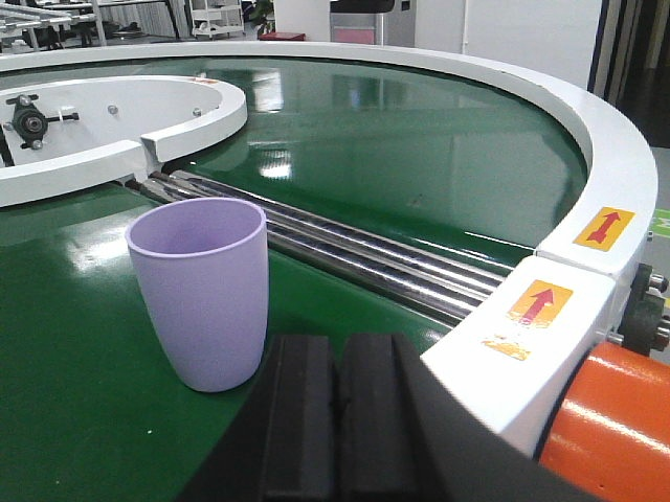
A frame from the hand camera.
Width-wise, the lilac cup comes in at 2.6 inches.
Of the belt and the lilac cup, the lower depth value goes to the lilac cup.
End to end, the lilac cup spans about 4.7 inches.
